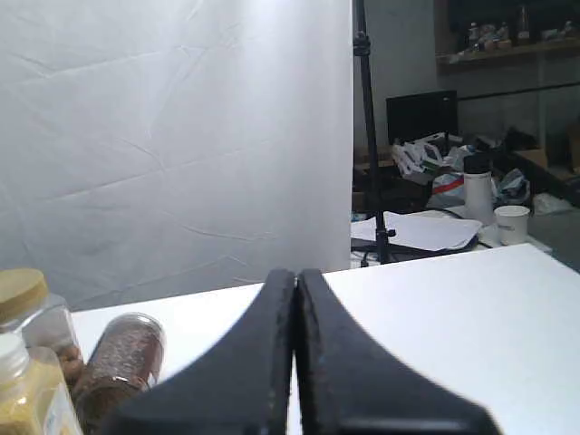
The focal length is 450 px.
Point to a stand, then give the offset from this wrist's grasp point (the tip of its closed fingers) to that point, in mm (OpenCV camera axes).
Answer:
(370, 137), offset (184, -178, 905)

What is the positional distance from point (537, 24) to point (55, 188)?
362.4 centimetres

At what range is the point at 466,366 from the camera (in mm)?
472

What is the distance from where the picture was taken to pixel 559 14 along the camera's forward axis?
3358 millimetres

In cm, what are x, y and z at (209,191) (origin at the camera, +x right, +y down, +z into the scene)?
(-18.6, -1.9, 104.6)

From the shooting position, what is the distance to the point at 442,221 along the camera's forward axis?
125.8 cm

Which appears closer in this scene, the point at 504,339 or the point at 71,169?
the point at 504,339

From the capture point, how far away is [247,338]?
3.16 inches

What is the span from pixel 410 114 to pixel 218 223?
3039 millimetres

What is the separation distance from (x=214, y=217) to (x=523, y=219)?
76.9 cm

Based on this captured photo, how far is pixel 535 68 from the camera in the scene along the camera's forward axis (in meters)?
3.58

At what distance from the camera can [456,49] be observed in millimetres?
3605

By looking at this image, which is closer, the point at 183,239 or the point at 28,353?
the point at 28,353

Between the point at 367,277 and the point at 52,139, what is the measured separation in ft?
2.43

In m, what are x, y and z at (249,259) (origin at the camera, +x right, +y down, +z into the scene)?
(-0.097, 0.147, 1.099)

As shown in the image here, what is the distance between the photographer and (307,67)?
38.88 inches

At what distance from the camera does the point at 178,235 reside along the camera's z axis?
1.06 meters

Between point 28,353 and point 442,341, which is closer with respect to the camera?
point 28,353
